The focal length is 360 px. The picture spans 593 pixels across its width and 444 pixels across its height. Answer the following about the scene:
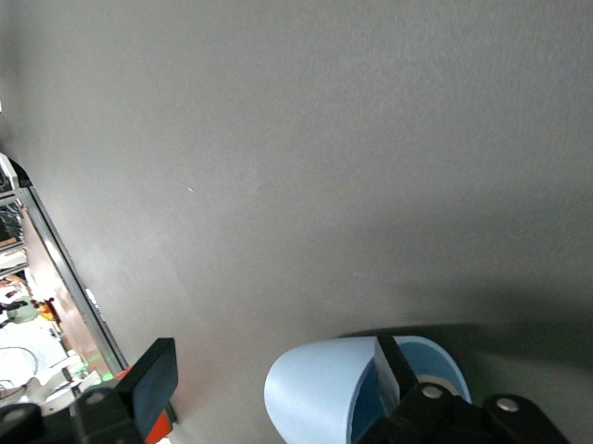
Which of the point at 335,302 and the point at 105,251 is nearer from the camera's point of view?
the point at 335,302

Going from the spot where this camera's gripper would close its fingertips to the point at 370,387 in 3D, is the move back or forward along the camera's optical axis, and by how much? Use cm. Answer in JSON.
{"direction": "forward", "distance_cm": 5.1}

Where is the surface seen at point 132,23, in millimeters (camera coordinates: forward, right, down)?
(281, -132, -160)

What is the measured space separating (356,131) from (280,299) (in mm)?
153

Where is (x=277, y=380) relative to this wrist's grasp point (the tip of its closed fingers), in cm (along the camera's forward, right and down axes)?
(4.2, -0.2, 2.7)

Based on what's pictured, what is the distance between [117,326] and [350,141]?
0.943 m

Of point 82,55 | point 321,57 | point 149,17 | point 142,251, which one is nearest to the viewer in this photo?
point 321,57

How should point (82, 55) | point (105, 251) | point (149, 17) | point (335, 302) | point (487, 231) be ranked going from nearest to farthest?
point (487, 231) → point (335, 302) → point (149, 17) → point (82, 55) → point (105, 251)

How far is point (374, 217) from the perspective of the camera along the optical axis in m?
0.182

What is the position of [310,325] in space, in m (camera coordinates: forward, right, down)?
(0.261, 0.008, 0.072)

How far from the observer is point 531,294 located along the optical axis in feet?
0.460

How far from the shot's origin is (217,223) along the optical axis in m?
0.305

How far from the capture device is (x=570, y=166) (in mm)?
116

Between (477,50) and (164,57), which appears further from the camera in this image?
(164,57)

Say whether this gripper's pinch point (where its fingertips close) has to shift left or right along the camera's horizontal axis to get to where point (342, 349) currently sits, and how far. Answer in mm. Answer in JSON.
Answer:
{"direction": "right", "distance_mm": 32}

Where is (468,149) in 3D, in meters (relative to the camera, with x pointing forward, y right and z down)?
(0.137, 0.065, -0.029)

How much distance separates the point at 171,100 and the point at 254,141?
0.333 feet

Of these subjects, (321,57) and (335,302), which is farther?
(335,302)

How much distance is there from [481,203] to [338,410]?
10.3 cm

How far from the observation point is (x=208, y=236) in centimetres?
32.6

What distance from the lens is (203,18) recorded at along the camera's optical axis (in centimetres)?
21.8

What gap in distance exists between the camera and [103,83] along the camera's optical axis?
368 millimetres

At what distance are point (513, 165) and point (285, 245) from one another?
150 millimetres

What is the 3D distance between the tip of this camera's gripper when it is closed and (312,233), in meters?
0.083

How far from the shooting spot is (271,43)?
18.7 centimetres

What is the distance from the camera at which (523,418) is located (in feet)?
0.305

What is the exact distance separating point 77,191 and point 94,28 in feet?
1.301
